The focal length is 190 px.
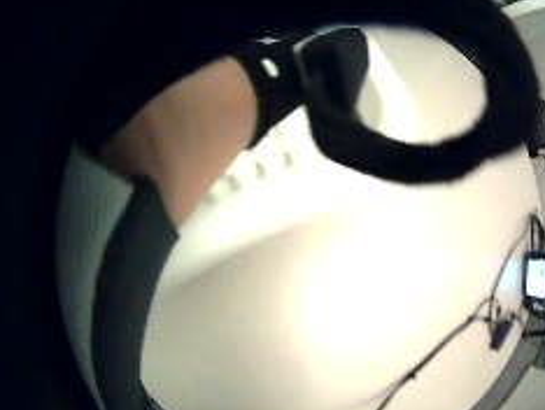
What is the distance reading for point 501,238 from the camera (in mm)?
173

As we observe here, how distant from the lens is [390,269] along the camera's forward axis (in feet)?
0.66

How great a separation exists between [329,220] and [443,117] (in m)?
0.27

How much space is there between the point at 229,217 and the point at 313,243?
0.335ft

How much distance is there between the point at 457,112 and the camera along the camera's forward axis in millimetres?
205

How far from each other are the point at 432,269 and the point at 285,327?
0.741ft

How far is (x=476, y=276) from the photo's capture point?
177 millimetres

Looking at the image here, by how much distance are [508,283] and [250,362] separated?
22.46 inches

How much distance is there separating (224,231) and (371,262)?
7.15 inches

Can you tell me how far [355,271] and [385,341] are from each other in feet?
0.39

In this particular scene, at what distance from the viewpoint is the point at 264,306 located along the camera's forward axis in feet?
0.70

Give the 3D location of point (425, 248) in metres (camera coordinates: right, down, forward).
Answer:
(0.209, 0.058, 0.200)

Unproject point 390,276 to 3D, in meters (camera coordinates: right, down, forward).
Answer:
(0.147, 0.092, 0.200)

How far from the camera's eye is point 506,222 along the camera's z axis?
17.4 cm

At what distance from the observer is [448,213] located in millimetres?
203

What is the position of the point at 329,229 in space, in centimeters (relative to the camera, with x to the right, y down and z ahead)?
(6.7, 2.9, 22.0)

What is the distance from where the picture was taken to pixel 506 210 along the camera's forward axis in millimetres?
177

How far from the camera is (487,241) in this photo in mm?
181
